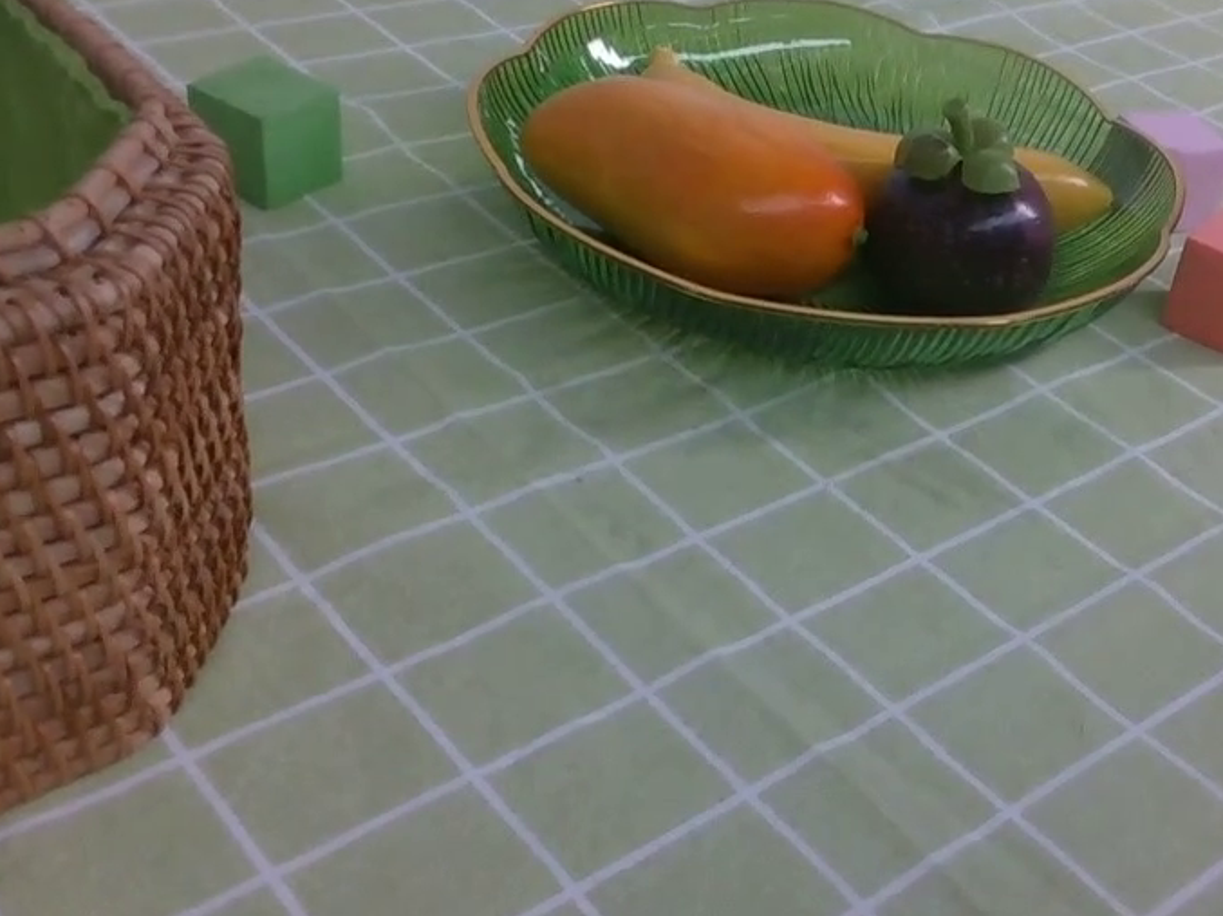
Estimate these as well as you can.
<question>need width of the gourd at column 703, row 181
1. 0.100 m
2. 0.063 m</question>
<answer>2.</answer>
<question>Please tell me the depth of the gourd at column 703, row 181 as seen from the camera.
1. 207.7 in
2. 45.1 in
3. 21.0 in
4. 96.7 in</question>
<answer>3.</answer>
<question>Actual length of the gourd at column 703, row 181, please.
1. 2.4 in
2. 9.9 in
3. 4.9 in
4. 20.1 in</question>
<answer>3.</answer>
